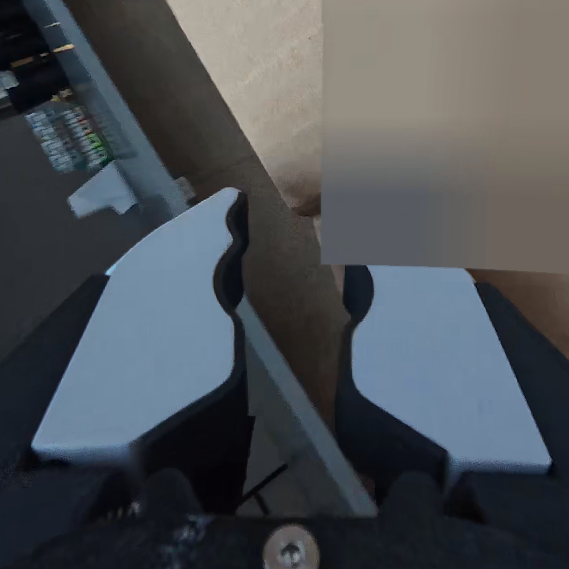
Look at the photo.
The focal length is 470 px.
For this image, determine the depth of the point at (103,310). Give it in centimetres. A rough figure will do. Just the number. 9
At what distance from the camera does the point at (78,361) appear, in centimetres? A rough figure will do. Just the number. 8
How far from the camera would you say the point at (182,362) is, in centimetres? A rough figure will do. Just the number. 8
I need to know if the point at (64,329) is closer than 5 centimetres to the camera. No
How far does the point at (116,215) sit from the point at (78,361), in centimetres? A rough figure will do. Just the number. 430
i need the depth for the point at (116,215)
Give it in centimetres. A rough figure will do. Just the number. 408
